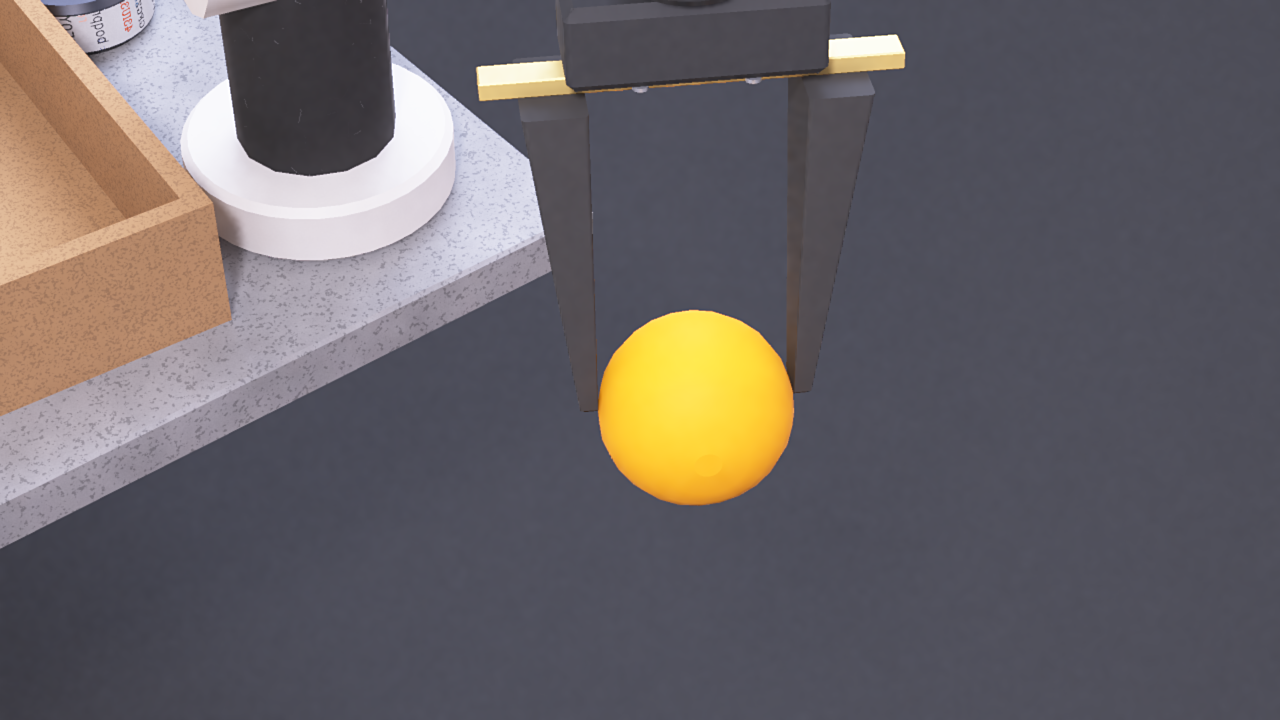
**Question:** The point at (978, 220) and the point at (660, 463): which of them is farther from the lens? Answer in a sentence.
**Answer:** It's the point at (978, 220).

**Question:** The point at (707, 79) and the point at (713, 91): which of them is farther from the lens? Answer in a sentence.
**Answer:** It's the point at (713, 91).

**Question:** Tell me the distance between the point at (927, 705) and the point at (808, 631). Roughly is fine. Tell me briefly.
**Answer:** approx 12 centimetres

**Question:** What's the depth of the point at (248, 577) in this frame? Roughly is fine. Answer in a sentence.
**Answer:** It's about 177 centimetres away.

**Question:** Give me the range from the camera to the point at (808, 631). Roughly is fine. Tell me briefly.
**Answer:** Somewhere near 174 centimetres.

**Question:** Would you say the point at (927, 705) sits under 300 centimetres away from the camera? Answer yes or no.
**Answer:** yes

